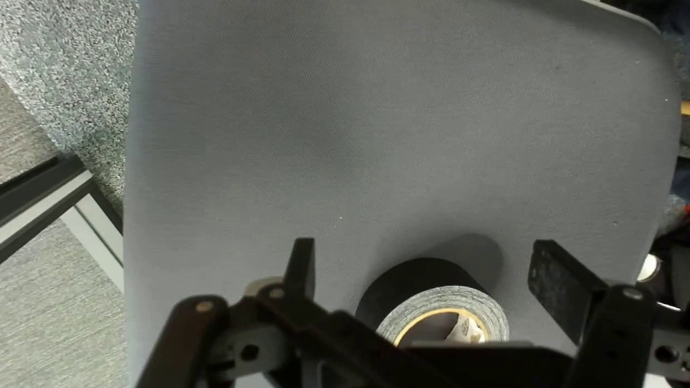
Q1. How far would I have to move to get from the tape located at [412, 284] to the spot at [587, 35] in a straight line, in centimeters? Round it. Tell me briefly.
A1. Roughly 23 cm.

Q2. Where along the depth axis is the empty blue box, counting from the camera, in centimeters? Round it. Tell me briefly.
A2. I can't spot any empty blue box.

